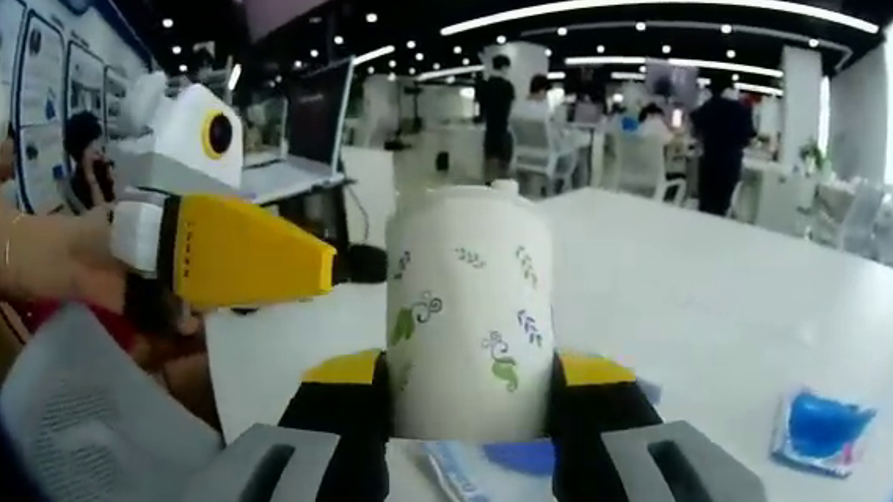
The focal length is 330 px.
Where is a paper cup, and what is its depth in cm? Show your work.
Location: (468, 248)
Edge pixels: (388, 311), (550, 311)
Span in pixels = 550 - 388 = 162 px
Real span: about 5.1 cm
Depth = focal length * real span / span in pixels = 330 * 5.1 / 162 = 10.4 cm
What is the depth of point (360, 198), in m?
2.046
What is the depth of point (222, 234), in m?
0.084
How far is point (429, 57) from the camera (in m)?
5.036
